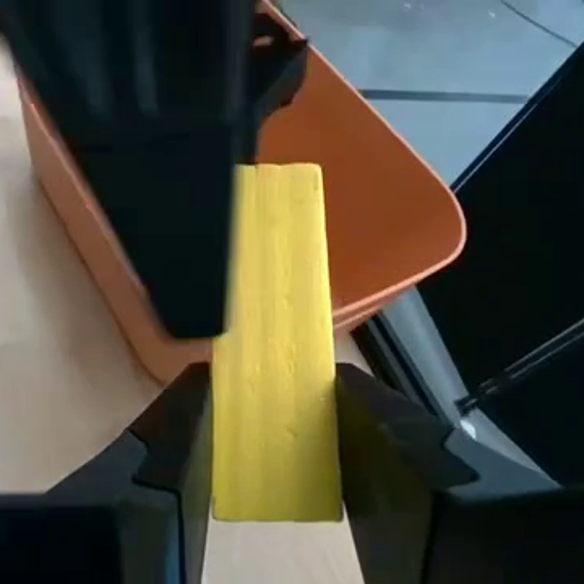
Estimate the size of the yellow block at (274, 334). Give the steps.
Physical size ≈ 7.0 cm
Endpoints: (272, 164), (277, 521)
Size in the image = sqrt((277 - 272)^2 + (521 - 164)^2) = 357 px
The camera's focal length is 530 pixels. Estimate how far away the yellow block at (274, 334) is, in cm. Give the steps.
Distance = focal length * physical size / size in the image = 530 * 7.0 / 357 = 10.4 cm
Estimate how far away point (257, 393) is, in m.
0.100
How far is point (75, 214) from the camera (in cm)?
30.8
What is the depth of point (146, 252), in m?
0.090
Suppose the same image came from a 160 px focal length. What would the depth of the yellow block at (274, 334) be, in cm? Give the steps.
Distance = focal length * physical size / size in the image = 160 * 7.0 / 357 = 3.1 cm
